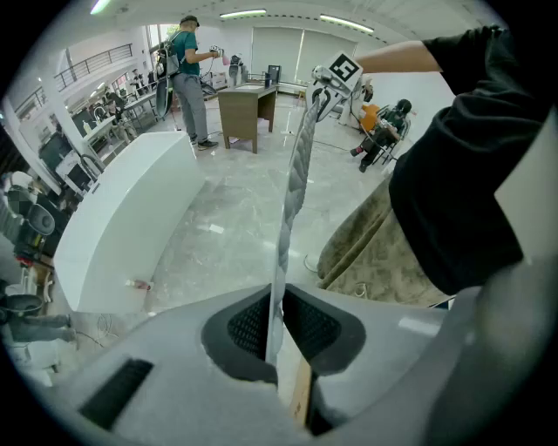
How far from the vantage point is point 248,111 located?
1219 millimetres

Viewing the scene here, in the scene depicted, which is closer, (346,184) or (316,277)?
(316,277)

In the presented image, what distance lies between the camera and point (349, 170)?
1.848 meters

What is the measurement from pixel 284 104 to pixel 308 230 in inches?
165.29

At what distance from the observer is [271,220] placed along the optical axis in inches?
47.95

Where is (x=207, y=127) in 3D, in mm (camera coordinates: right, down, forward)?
(-1389, -1803, 2065)

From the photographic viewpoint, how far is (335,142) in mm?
2285

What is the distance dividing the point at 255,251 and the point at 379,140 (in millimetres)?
2318

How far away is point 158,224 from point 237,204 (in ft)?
2.374

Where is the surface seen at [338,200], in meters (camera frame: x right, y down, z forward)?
(0.705, -0.229, 1.478)

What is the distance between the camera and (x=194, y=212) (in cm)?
115.1

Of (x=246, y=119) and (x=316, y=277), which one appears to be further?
(x=246, y=119)

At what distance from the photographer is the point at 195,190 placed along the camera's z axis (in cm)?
121.8

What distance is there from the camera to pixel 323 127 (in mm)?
2601

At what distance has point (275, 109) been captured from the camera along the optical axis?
2874mm

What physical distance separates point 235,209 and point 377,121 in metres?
2.597

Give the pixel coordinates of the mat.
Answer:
[296,173]

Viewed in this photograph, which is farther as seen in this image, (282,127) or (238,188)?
(282,127)
